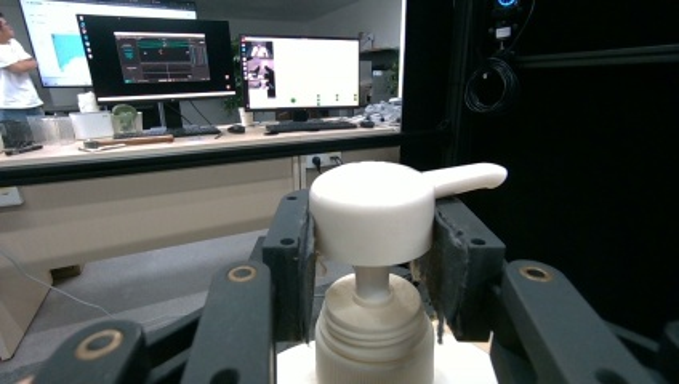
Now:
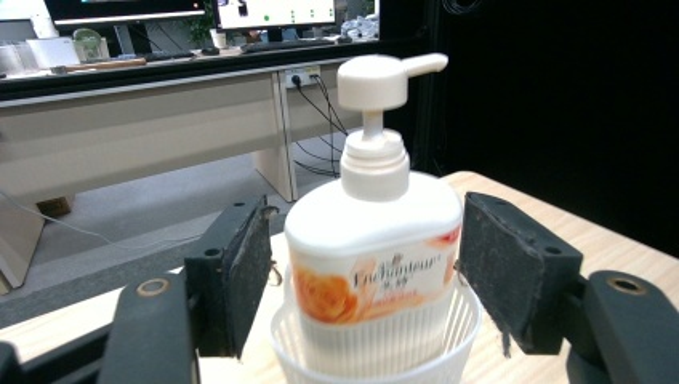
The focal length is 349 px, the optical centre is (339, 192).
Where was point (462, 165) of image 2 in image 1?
hidden
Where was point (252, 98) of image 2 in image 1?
[271, 176]
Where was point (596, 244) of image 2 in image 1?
out of view
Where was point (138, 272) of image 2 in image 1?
hidden
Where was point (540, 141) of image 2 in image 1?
[571, 246]
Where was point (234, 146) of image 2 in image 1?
[249, 222]
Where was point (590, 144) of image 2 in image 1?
[629, 257]
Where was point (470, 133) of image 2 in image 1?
[493, 228]
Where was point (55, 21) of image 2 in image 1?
[98, 98]
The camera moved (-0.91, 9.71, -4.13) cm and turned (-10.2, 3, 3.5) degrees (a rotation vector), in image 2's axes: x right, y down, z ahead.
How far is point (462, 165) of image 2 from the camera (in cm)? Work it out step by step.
In image 1: hidden, so can't triangulate
Estimated depth ≈ 140.8 cm
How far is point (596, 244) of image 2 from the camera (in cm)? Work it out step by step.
In image 1: out of view, so can't triangulate
Estimated depth ≈ 41.4 cm
